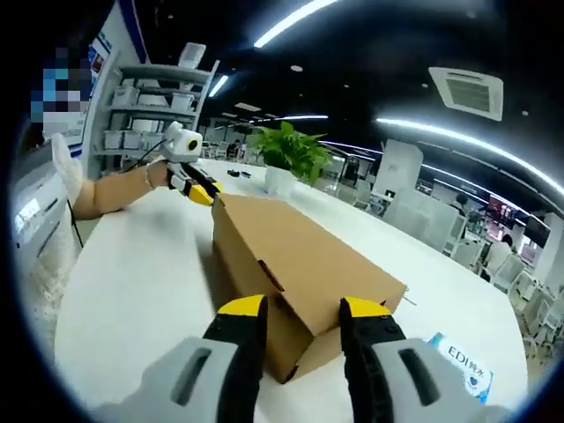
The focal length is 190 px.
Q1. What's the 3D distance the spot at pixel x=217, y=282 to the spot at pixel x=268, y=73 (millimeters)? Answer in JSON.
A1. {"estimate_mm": 4117}

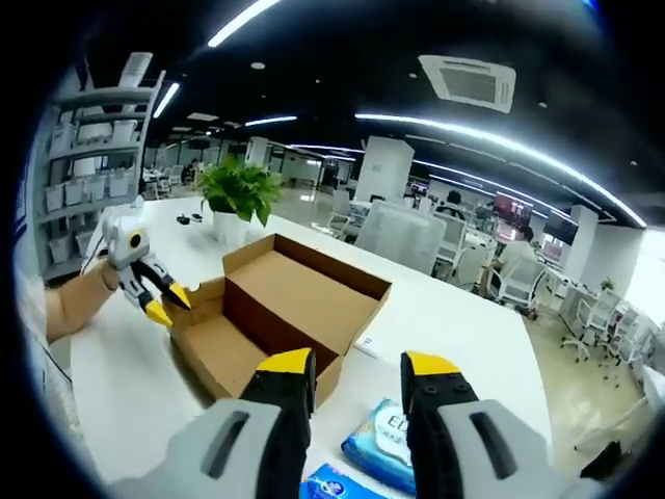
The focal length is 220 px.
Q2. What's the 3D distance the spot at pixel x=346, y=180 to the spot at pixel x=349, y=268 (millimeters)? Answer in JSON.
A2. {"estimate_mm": 5163}

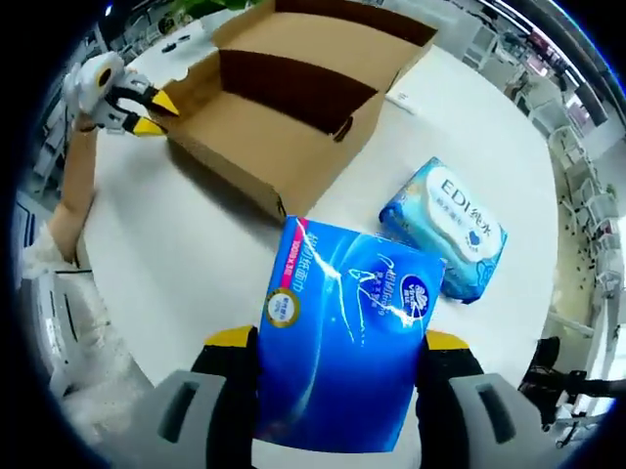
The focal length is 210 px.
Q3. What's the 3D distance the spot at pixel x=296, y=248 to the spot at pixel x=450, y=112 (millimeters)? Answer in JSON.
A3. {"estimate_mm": 351}

